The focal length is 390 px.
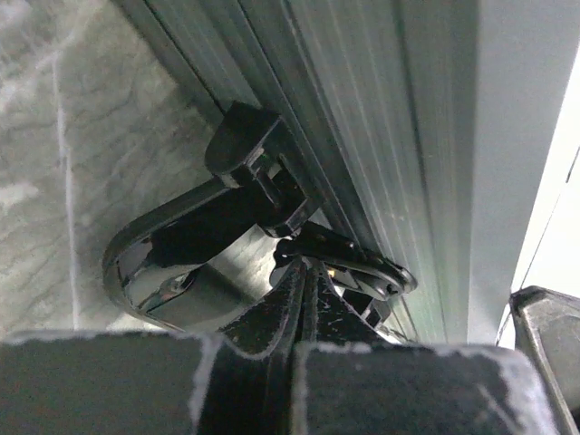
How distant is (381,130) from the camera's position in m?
0.075

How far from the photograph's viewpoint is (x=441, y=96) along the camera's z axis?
5.8cm

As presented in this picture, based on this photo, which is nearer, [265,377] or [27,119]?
[265,377]

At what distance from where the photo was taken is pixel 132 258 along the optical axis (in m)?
0.107

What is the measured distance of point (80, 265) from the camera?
0.118 meters

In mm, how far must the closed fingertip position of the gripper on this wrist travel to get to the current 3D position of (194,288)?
45

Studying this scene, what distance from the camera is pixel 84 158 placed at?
10.8 cm

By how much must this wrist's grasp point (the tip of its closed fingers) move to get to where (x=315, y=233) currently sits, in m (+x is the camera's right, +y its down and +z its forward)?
(0.002, -0.012, 0.002)

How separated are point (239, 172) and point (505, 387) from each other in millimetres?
74

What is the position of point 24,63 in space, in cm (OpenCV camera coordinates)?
(-5.8, -3.4, 9.2)

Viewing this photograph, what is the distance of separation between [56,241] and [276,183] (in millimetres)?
61

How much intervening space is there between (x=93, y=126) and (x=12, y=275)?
43 mm

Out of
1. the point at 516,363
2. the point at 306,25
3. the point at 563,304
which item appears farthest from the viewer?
the point at 563,304

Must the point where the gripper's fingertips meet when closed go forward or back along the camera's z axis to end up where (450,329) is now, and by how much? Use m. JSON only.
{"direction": "forward", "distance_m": 0.021}

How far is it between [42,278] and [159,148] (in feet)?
0.158

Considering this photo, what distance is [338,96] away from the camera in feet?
0.245

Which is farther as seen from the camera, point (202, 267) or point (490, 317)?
point (490, 317)

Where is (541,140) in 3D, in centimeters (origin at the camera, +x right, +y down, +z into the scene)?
(4.4, -1.3, 6.5)

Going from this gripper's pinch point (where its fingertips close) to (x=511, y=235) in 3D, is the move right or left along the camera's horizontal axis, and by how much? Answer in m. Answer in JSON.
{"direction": "right", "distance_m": 0.047}

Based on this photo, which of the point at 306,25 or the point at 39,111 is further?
the point at 39,111

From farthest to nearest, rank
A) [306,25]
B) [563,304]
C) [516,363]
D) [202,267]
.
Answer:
[563,304], [202,267], [306,25], [516,363]

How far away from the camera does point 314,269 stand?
0.131 meters

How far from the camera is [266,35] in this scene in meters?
0.073

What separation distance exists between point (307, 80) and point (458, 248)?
57 mm

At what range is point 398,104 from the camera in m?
0.066

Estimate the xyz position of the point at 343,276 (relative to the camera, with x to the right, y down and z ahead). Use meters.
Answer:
(0.021, 0.023, 0.152)
